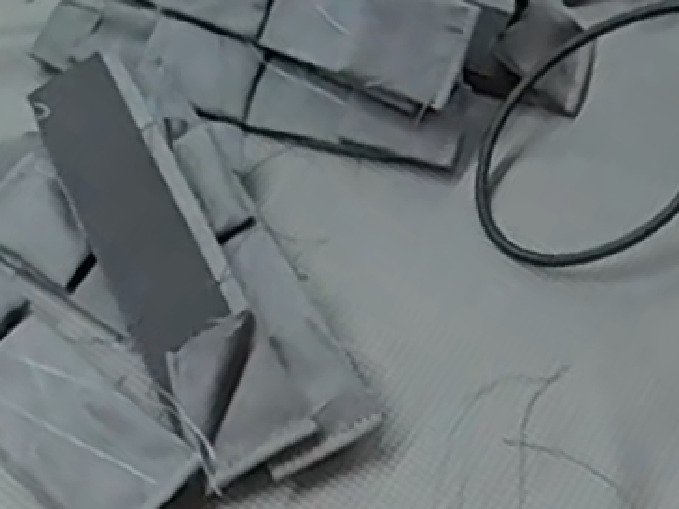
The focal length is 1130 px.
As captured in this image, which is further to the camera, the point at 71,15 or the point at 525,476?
the point at 71,15

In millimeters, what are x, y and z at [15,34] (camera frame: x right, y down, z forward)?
(-156, -106, 535)

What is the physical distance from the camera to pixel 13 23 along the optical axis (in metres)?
0.540

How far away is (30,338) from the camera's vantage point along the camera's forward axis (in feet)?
1.397

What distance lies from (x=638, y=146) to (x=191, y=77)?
21.2 centimetres

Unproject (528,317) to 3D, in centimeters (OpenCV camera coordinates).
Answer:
(7.8, 2.6, 47.2)

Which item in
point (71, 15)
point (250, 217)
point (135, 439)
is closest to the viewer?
point (135, 439)

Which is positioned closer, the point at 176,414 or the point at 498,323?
the point at 176,414

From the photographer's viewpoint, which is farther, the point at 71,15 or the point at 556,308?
the point at 71,15

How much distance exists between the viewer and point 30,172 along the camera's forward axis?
469mm

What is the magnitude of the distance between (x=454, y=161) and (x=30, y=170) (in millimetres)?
186

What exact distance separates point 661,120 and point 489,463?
0.206 metres

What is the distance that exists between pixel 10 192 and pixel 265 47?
0.141 m

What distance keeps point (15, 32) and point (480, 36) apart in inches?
8.79

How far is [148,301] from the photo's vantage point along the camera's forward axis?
422mm

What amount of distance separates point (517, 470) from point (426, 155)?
148 mm

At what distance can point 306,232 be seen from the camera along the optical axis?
0.485 meters

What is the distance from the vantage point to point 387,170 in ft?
1.674

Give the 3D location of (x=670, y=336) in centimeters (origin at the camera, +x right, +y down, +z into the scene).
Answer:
(13.7, 3.4, 47.7)

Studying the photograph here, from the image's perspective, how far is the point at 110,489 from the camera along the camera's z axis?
0.390 m

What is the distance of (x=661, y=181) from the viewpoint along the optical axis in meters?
0.520

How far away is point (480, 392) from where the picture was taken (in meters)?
0.449

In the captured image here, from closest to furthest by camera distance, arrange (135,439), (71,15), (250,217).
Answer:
(135,439)
(250,217)
(71,15)
